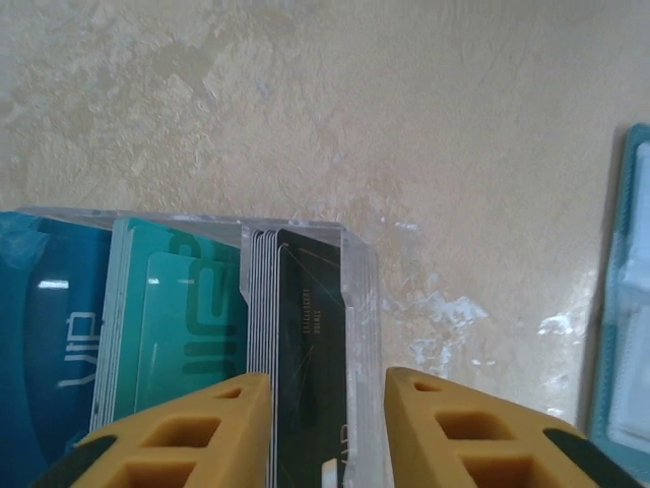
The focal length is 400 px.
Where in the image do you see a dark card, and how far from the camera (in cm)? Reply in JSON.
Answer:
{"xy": [310, 336], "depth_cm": 13.0}

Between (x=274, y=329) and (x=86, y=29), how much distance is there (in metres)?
0.193

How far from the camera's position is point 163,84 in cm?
19.7

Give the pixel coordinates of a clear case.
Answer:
(361, 305)

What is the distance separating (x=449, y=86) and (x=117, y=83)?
6.61 inches

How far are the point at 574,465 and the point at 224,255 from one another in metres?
0.109

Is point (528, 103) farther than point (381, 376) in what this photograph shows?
Yes

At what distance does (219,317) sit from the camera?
0.130 metres

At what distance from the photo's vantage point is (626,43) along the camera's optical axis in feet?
0.692

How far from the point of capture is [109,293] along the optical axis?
108 millimetres

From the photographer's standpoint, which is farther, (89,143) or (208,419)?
(89,143)

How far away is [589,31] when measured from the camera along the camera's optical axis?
21.2 cm

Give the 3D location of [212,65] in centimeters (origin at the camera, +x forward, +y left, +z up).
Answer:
(20.1, 5.5, 9.0)

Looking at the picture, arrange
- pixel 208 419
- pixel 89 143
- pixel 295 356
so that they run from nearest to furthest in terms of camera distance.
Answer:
pixel 208 419
pixel 295 356
pixel 89 143

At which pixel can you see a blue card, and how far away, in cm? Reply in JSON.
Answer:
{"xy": [46, 346], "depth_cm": 10.7}

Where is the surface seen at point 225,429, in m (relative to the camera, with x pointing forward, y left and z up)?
(0.066, 0.016, -0.031)

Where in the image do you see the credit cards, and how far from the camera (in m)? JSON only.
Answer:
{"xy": [178, 315], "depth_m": 0.119}

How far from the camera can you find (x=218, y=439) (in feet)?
0.206

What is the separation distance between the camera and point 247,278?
125 millimetres

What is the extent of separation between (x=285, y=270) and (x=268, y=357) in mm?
27

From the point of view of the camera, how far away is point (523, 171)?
0.192 metres
